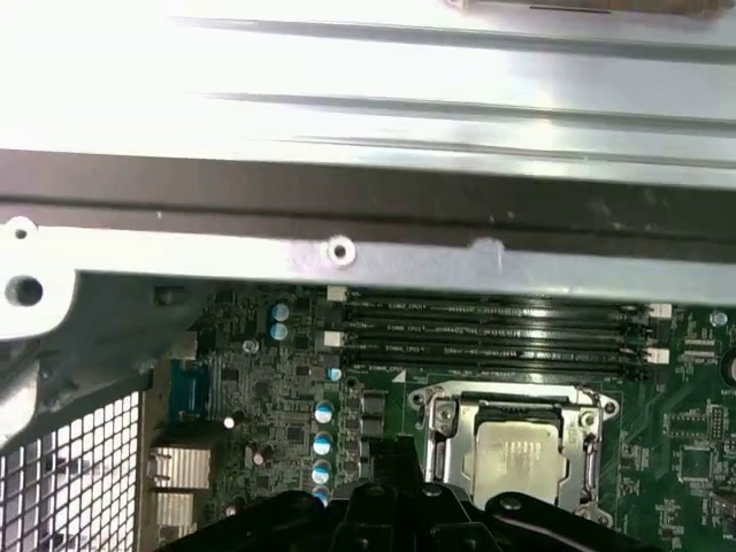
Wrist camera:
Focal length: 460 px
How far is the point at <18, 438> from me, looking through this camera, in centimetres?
9.0 cm
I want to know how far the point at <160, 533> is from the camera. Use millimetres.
201 mm
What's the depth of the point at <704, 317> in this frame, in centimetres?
22.3 cm
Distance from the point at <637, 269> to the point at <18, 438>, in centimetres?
11.8 cm
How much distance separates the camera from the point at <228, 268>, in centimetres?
7.1 cm
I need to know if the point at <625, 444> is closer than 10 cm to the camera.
No
